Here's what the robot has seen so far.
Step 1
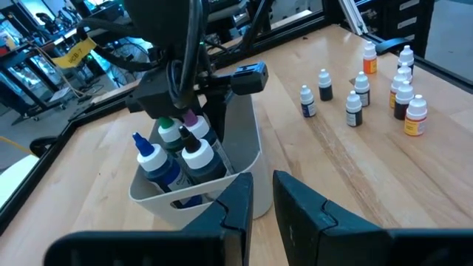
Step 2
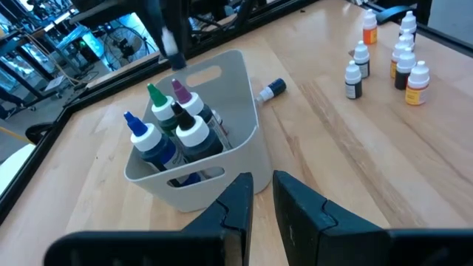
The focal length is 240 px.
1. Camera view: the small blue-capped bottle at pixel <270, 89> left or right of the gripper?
Right.
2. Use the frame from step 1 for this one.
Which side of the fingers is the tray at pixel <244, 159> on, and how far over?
Left 3 millimeters.
